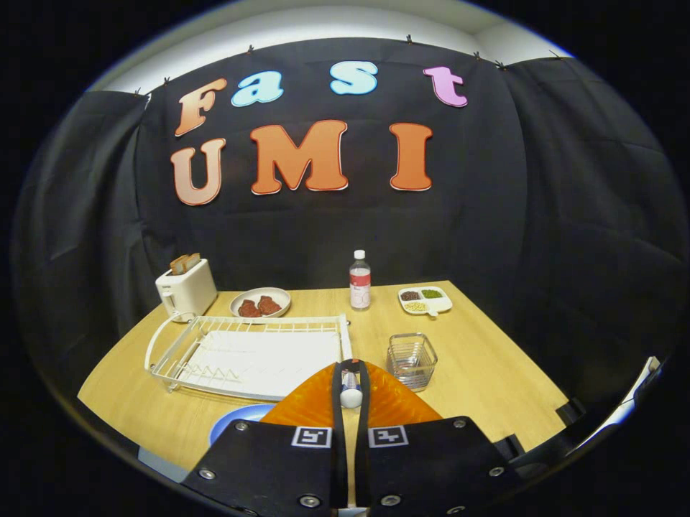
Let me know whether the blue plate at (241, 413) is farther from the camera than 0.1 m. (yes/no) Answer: yes
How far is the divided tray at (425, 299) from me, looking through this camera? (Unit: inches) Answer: 26 in
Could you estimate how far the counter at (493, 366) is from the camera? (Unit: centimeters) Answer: 36 cm
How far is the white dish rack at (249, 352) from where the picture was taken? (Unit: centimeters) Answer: 46 cm
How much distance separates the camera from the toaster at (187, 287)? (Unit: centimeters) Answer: 55 cm
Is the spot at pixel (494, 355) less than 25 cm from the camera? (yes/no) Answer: no
